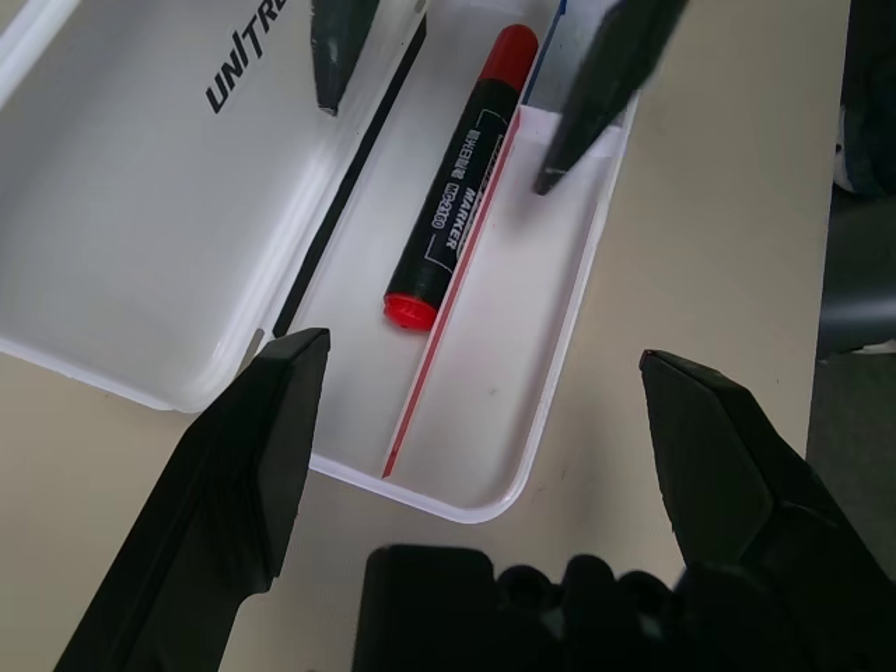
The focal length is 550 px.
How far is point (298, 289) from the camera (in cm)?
18.0
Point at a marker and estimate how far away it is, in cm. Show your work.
Position in the image: (417, 286)
Edges: (440, 167), (486, 185)
Size in pixels = √((486 - 440)² + (185 - 167)²) = 49 px
True size ≈ 1.6 cm
Depth = focal length × true size / size in pixels = 550 × 1.6 / 49 = 18.0 cm
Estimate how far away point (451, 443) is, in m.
0.164
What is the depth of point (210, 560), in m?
0.072
